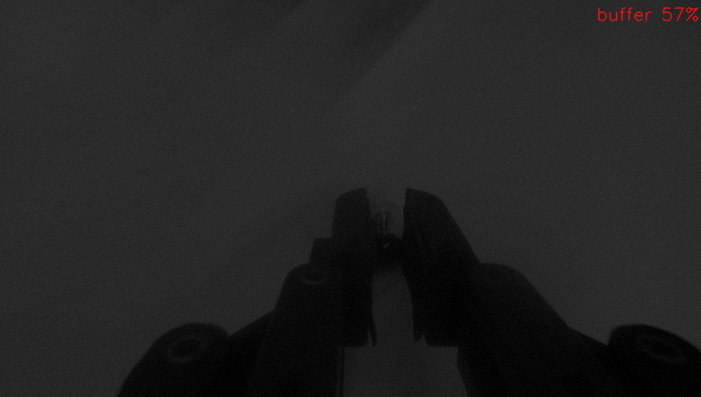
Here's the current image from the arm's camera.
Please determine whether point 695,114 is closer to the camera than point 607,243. No.
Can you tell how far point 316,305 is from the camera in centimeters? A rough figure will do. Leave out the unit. 6
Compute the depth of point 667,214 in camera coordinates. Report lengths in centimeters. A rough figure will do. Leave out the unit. 13
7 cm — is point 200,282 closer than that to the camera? No.
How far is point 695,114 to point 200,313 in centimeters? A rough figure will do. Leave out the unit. 21
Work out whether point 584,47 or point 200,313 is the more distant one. point 584,47
